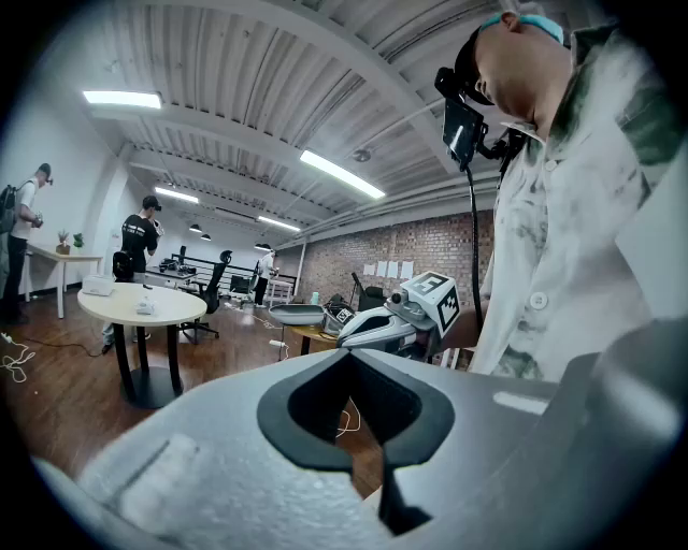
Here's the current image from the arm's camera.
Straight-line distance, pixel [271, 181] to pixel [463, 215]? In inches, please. 141.8 inches
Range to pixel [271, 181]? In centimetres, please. 302.1 centimetres
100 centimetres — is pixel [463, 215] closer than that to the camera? no
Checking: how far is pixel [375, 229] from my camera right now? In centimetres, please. 328.0 centimetres
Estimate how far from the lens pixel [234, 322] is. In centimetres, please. 262.3 centimetres
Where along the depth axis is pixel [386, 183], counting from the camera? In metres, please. 2.574 metres
